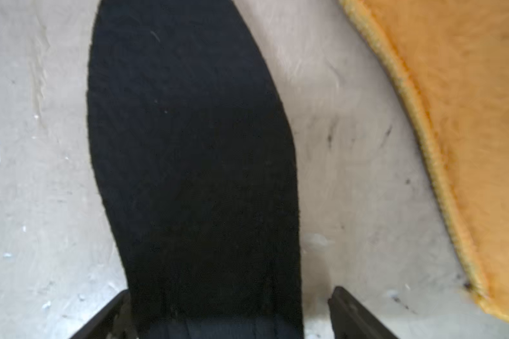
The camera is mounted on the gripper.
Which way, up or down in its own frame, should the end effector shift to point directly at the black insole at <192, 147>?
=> up
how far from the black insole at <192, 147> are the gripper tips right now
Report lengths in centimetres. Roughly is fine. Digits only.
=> 6
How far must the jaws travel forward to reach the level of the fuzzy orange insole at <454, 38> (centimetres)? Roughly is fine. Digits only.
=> 3
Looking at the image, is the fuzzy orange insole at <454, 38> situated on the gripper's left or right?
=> right
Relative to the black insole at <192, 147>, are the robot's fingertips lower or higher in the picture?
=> lower
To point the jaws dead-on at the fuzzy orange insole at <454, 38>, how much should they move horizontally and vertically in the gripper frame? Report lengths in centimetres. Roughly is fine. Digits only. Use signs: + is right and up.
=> 8, 10
